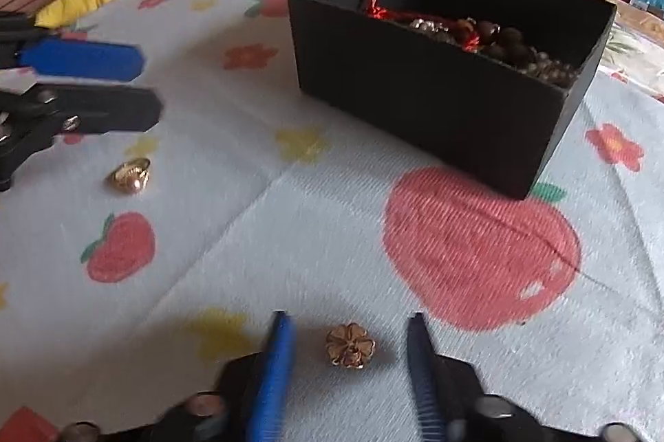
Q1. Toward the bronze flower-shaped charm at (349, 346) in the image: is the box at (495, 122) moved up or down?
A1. down

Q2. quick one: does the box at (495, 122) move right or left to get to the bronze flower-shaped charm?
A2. left

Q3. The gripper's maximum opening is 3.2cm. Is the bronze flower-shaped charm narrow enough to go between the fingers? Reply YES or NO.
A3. YES.

